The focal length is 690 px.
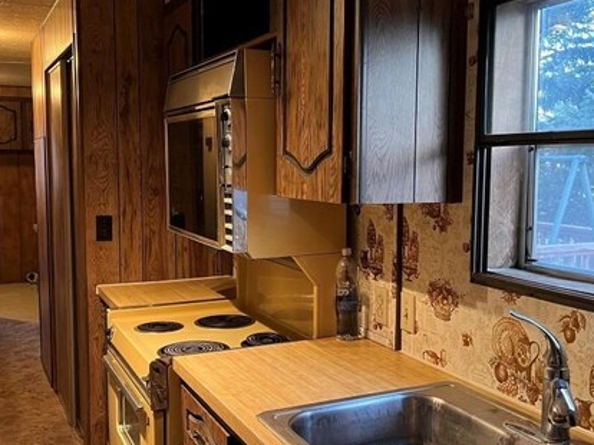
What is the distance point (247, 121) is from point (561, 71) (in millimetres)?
890

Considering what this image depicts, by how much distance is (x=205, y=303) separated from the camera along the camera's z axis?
9.29 feet

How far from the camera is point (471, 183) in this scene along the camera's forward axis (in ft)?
5.64

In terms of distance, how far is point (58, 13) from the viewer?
3.59 m

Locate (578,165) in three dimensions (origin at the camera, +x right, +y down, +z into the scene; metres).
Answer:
(0.65, -0.13, 1.59)

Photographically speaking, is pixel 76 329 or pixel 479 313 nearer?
pixel 479 313

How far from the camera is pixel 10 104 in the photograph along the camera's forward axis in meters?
8.00

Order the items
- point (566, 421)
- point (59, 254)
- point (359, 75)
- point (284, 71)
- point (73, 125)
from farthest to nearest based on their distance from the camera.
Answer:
point (59, 254) → point (73, 125) → point (284, 71) → point (359, 75) → point (566, 421)

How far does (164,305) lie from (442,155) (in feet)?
4.77

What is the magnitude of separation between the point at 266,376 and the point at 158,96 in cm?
181

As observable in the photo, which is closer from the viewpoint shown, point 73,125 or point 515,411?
point 515,411

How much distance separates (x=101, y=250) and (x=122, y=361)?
0.88 m

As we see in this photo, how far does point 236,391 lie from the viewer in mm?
1726

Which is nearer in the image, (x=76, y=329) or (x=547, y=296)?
(x=547, y=296)

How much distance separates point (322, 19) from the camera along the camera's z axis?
174 centimetres

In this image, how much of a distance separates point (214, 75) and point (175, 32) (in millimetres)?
971

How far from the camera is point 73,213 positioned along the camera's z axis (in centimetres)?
333

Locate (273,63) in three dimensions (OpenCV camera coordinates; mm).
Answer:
(-68, -459, 2021)

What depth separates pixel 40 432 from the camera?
3750 millimetres

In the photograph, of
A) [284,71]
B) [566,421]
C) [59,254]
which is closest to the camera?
[566,421]

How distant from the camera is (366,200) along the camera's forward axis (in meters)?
1.68

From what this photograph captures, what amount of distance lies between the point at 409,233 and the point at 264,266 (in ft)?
2.71

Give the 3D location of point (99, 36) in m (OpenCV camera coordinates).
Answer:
(-0.87, -0.82, 3.10)
